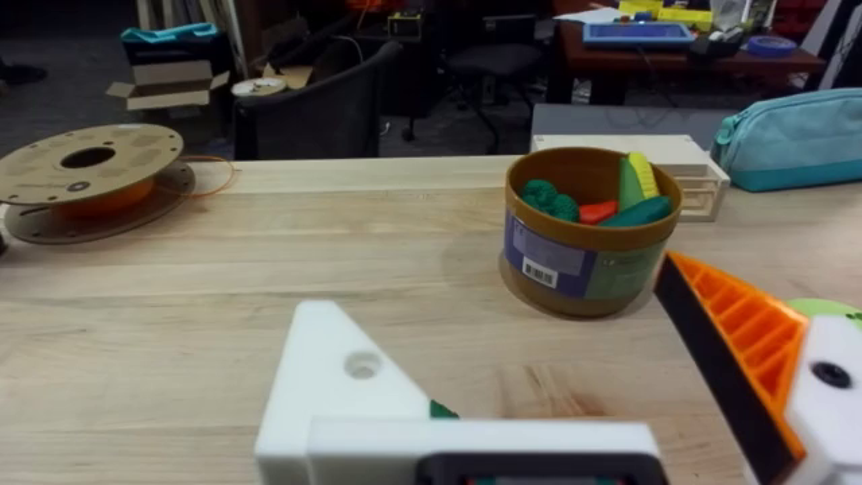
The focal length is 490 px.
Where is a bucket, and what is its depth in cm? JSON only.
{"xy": [579, 267], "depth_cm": 37.0}
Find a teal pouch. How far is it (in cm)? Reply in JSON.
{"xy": [788, 143], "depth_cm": 55.6}
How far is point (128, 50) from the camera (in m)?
2.732
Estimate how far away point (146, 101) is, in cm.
266.9
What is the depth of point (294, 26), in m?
3.244
